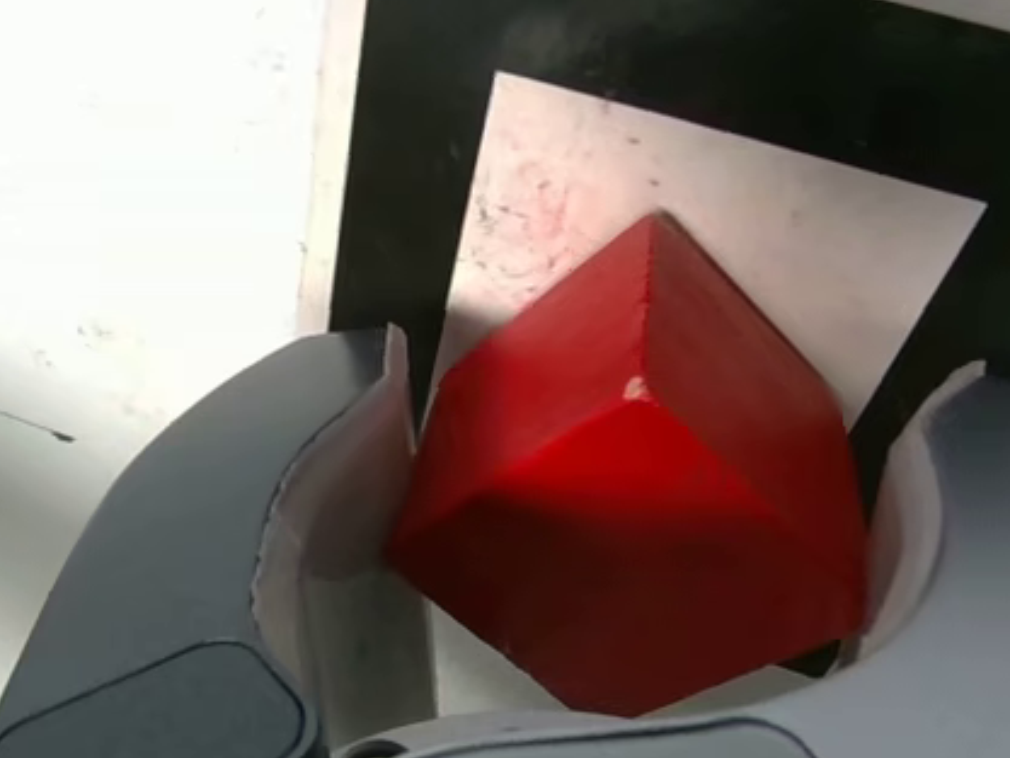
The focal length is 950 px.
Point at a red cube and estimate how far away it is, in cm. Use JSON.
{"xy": [628, 512], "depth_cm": 10.1}
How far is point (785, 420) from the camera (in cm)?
11.2
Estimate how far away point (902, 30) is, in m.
0.103
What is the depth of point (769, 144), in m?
0.115
